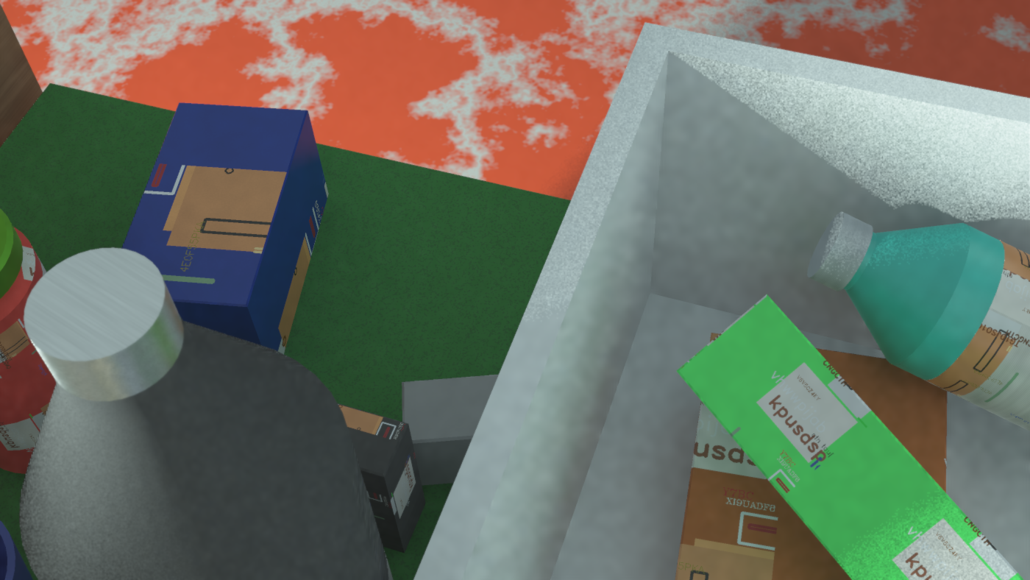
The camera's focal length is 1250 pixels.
How far away does the bottle near (939, 305) sit from the point where this was shot? Give it in centimetres. Format: JSON
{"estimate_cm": 48.0}

Could you estimate how far pixel (40, 366) is from the camera? Give it in centimetres. Format: JSON
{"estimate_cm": 54.2}

Could you estimate how far the box near (234, 217) is from the camera? Give it in centimetres. Format: JSON
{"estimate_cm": 60.1}

I'd like the distance from the camera to pixel (234, 450). Give it in centimetres. Format: JSON
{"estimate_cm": 29.4}

Quick one: depth of pixel (669, 260)? Give it in centimetres. Format: JSON
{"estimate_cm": 61.7}

